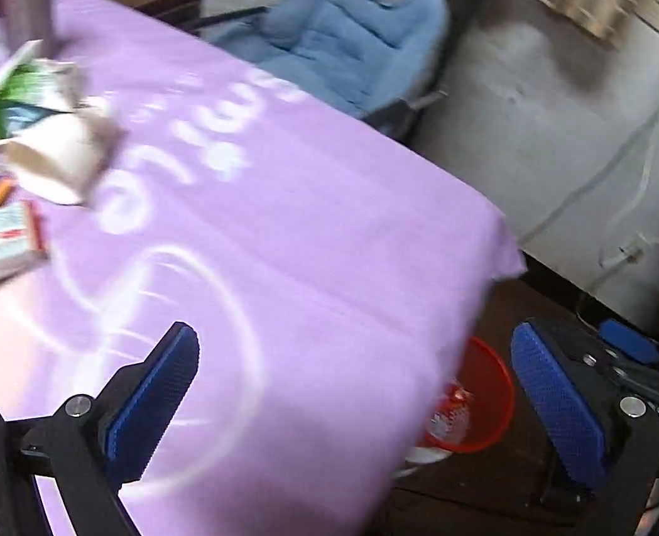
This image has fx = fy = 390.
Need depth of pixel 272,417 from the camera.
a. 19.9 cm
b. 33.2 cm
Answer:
a
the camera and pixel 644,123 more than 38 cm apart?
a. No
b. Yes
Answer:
b
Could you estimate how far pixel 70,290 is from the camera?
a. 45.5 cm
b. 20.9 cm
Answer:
b
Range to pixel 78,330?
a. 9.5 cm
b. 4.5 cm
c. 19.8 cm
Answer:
c
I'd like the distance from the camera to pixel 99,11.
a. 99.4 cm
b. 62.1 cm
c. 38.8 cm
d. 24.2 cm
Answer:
c
